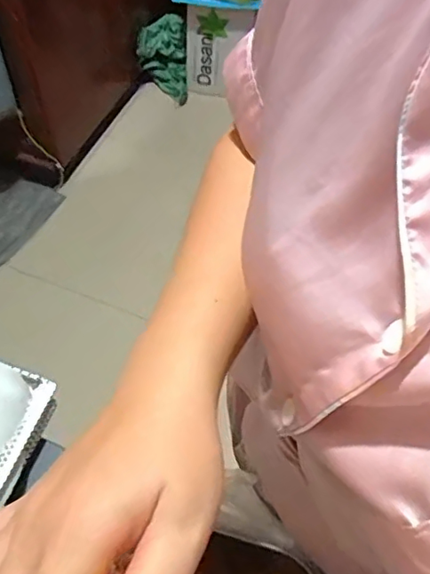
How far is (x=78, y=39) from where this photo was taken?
160.8cm

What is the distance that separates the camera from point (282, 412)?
0.860 ft

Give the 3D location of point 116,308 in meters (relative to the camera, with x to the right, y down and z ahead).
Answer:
(-0.324, 0.068, 1.790)

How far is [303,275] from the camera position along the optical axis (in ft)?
0.715

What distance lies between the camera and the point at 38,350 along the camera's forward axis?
5.286 feet

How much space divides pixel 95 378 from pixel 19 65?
36.47 inches

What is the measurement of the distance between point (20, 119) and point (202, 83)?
69.7cm

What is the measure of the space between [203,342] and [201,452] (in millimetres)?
57

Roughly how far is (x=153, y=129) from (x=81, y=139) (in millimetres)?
290

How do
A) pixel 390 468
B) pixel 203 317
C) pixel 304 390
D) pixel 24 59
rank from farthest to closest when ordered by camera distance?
pixel 24 59 > pixel 203 317 > pixel 304 390 > pixel 390 468

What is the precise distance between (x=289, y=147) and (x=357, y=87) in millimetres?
35

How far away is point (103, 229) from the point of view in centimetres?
178.3

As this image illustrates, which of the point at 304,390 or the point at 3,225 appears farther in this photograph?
the point at 3,225

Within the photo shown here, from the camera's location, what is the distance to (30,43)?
1376mm

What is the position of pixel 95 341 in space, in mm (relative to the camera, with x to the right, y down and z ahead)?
(-379, 169, 1724)

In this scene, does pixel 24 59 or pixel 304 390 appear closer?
pixel 304 390

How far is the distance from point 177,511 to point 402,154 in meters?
0.148

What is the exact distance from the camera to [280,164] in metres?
0.223

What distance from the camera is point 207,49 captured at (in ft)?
5.924

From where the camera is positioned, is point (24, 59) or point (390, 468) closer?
point (390, 468)

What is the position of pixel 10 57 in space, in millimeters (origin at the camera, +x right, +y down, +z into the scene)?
(-523, -586, 1335)

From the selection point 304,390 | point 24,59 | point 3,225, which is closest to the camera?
point 304,390

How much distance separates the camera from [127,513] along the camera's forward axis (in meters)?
0.199
